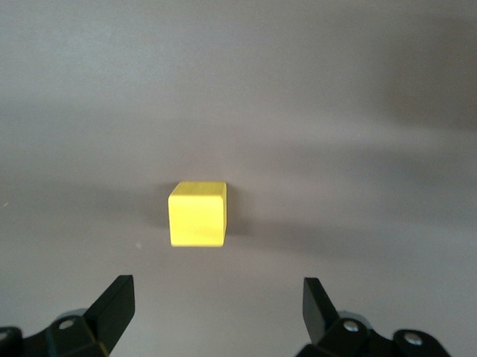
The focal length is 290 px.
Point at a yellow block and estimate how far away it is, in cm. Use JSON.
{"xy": [197, 202], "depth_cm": 25.7}
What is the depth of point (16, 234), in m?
0.322
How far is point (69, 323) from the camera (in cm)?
10.6
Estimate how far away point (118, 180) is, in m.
0.303
